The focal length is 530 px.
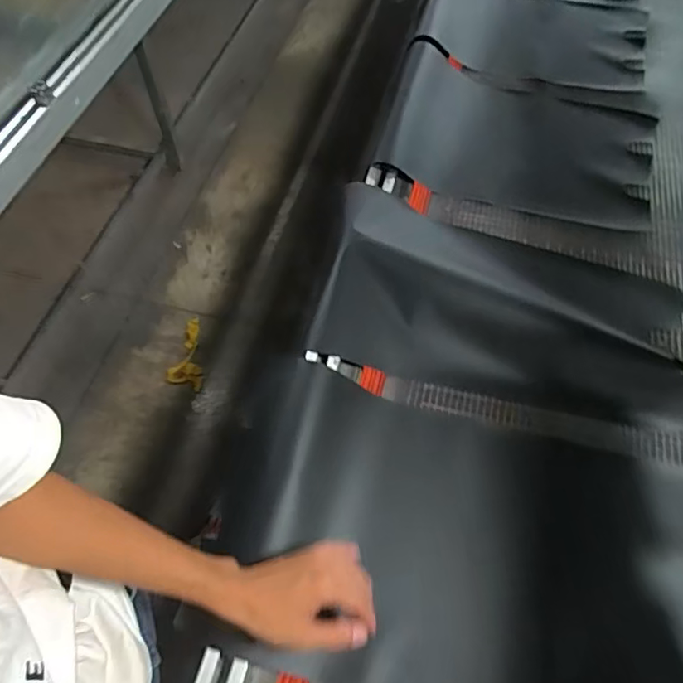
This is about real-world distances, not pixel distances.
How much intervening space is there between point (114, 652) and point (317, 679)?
0.24 meters

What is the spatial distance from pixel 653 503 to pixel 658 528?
0.03 metres

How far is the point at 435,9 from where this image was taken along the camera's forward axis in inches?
53.67

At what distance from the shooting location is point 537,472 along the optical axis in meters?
0.76

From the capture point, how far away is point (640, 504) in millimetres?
706

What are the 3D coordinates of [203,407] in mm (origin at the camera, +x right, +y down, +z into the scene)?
(-414, 198, 1598)

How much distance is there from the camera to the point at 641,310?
0.86 meters

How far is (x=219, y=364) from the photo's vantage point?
1646mm

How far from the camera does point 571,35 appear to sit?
1.25m

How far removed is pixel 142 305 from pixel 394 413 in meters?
1.24

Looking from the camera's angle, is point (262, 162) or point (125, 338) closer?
point (125, 338)

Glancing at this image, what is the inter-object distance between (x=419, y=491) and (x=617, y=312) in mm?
432

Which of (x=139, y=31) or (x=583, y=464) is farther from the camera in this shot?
(x=139, y=31)

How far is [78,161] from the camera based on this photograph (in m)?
1.97

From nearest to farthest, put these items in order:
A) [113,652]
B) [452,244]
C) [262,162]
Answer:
[113,652] → [452,244] → [262,162]

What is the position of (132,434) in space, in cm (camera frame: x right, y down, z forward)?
(-60.9, 27.2, 155.1)

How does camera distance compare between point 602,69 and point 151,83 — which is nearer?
point 602,69

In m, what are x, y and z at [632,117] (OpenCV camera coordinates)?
(0.620, -0.477, 1.133)

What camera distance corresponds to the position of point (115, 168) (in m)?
2.02

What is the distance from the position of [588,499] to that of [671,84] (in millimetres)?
1033

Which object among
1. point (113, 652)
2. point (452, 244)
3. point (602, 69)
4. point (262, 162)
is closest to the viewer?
point (113, 652)

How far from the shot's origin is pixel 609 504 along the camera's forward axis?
719 mm

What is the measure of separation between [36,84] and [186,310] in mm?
810
